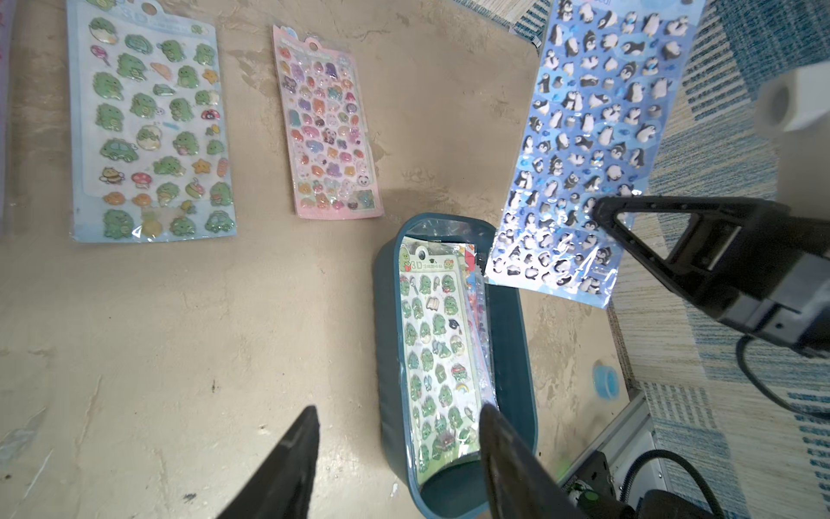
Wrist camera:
Q: The teal storage box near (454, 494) — how far ahead of the fingertips along the approach axis?
Options: 3.5 centimetres | 15.5 centimetres | 7.3 centimetres
A: 7.3 centimetres
Q: Would moving the gripper 10 centimetres in its pointing direction leave it still before the blue penguin sticker sheet near (618, 46)?
Options: Yes | No
A: Yes
Q: My fingers vs the blue penguin sticker sheet near (618, 46): how far apart, left to right?
Options: 15.1 centimetres right | 15.1 centimetres left
A: 15.1 centimetres right
